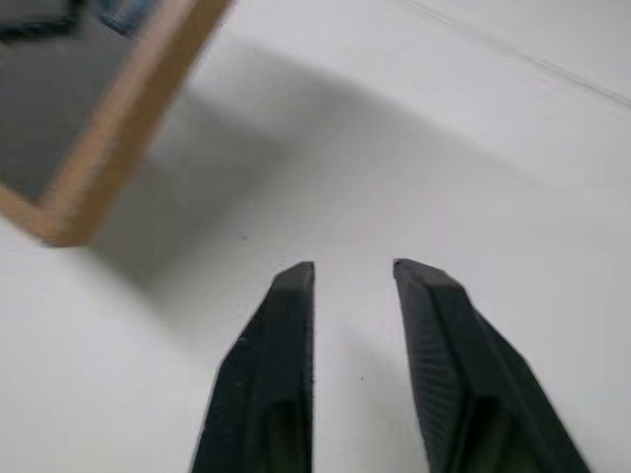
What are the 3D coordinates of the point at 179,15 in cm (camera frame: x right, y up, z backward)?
(-4.6, 7.4, -13.6)

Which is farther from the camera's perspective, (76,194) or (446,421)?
(76,194)

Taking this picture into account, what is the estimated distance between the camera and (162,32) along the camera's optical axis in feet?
0.449

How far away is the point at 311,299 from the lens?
0.080m

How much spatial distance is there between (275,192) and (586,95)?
0.181 meters

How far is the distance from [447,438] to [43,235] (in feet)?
0.437

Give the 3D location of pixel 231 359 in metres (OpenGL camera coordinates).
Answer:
(-0.014, -0.020, -0.067)

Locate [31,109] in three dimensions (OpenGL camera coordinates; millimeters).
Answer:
(-101, 45, -143)

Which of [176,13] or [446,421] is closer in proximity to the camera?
[446,421]

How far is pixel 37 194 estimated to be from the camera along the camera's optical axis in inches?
5.35

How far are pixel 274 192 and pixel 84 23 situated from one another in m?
0.101

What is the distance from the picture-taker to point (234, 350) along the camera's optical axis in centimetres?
6.8

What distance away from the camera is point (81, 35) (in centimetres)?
14.5

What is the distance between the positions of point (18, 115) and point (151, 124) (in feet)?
0.157

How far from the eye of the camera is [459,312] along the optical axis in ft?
0.232

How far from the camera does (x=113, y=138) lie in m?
0.134

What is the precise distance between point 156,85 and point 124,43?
0.77 inches

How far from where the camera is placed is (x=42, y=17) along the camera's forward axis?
0.149 m

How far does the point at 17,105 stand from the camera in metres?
0.144
